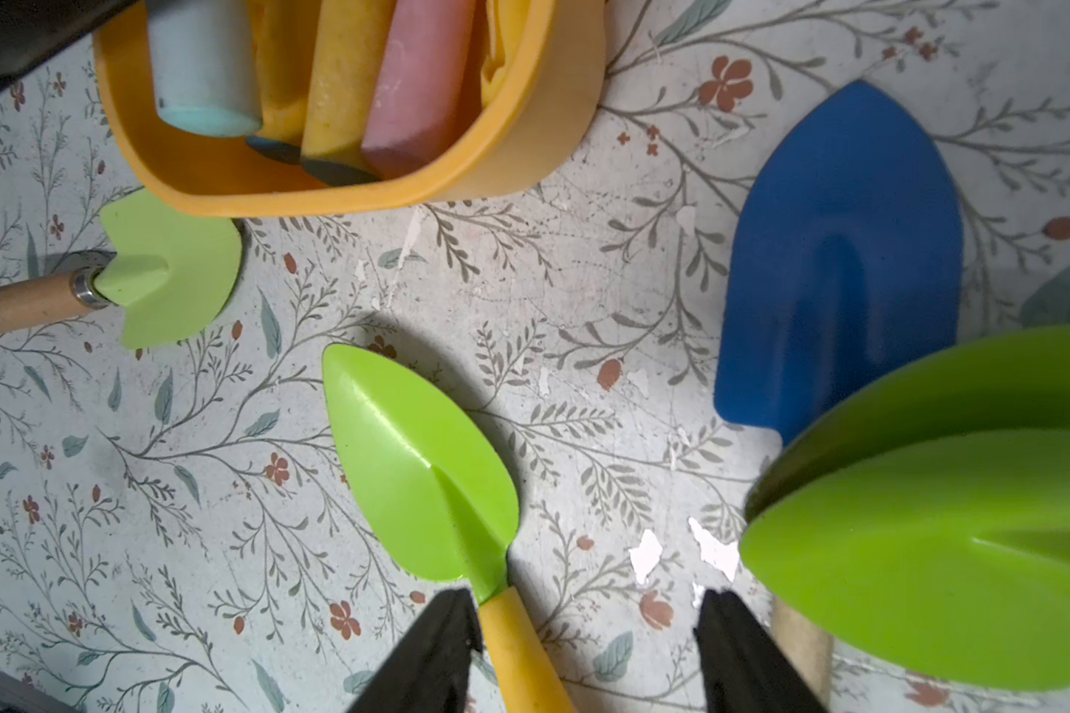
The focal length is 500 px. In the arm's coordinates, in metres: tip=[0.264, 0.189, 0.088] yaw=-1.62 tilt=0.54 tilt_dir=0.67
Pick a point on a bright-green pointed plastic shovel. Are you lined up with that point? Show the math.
Bright-green pointed plastic shovel: pixel (427, 476)
Where the gripper would land: (681, 476)
Error right in the image ~ -0.104 m
Error up in the image ~ -0.013 m
Image right, in the arm's axes = (cos(yaw), sin(yaw)) = (cos(-1.62), sin(-1.62)) = (-0.049, -0.999)
Image up, in the arm's axes = (-sin(yaw), cos(yaw)) = (0.999, -0.049)
Move = error right * image right + error up * image up = -0.104 * (-0.049, -0.999) + (-0.013) * (0.999, -0.049) = (-0.008, 0.105) m
New position = tip + move = (0.264, 0.189) + (-0.008, 0.105) = (0.256, 0.294) m
Distance to move = sqrt((-0.008)**2 + 0.105**2) = 0.105 m
Lined up (within 0.02 m)? 0.105 >= 0.02, so no
